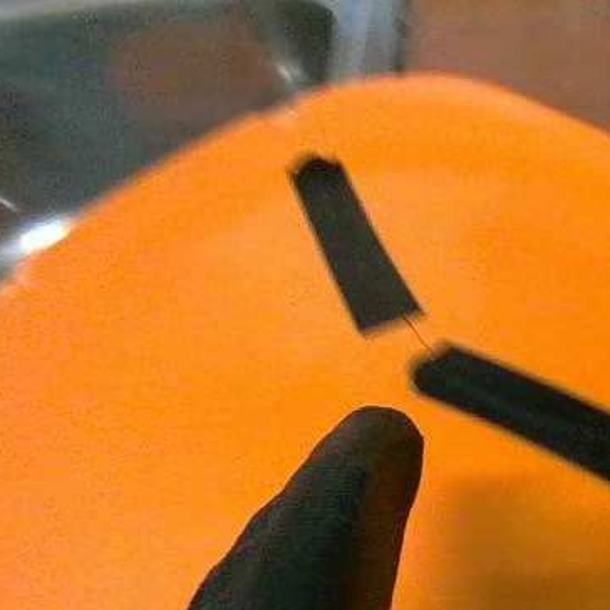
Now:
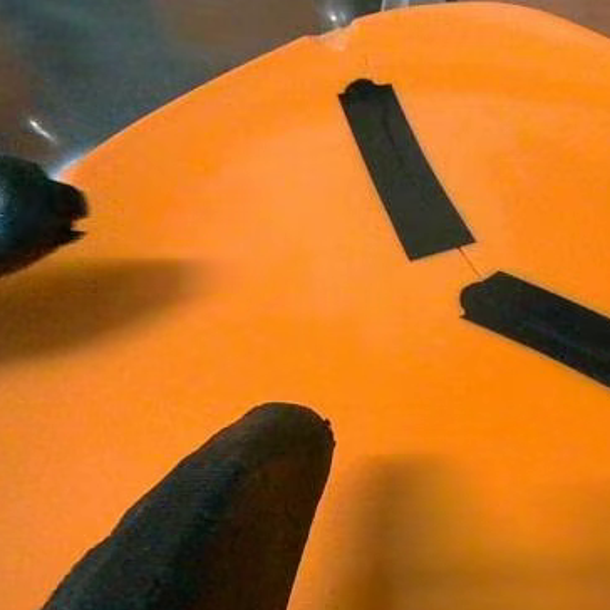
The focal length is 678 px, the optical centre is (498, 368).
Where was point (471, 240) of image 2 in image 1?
[418, 311]
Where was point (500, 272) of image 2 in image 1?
[446, 342]
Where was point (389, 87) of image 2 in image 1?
[338, 163]
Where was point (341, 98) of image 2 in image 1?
[292, 174]
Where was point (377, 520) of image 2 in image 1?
hidden
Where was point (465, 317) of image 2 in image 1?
[416, 393]
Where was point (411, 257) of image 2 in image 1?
[364, 335]
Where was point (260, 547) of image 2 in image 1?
on the gripper
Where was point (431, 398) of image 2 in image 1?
hidden
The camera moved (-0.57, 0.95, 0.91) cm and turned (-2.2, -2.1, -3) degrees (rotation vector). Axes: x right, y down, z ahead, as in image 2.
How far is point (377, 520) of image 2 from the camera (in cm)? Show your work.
In image 1: hidden, so can't triangulate
Estimated depth ≈ 11.2 cm
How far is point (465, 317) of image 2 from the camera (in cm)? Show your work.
In image 1: (416, 393)
Lens distortion: small
Without the rotation = (416, 393) rotated by (2.2, 2.1, 3) degrees = (441, 363)
Disparity in y = 363 − 317 = 46 px
Pixels from centre = 363 − 368 = -5 px
Depth = (focal length × move down − pixels from centre × move ahead) / disparity = (678 × 0.95 − (-5) × 0.91) / 46 = (644.1 − (-4.55)) / 46 = 648.65 / 46 = 14.1 cm
